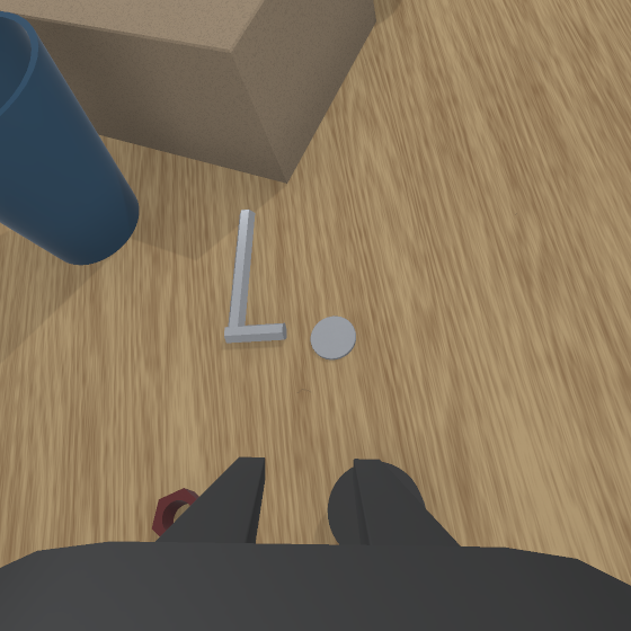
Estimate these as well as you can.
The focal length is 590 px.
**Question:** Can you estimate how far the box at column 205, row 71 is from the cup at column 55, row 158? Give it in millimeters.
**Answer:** 71mm

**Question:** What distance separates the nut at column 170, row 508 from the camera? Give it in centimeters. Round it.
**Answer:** 23cm

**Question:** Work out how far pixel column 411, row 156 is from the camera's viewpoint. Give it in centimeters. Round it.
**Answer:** 29cm

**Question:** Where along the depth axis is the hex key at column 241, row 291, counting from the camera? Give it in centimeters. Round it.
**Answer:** 27cm

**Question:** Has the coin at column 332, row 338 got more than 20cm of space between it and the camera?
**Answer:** yes

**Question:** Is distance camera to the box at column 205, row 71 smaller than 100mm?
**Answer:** no

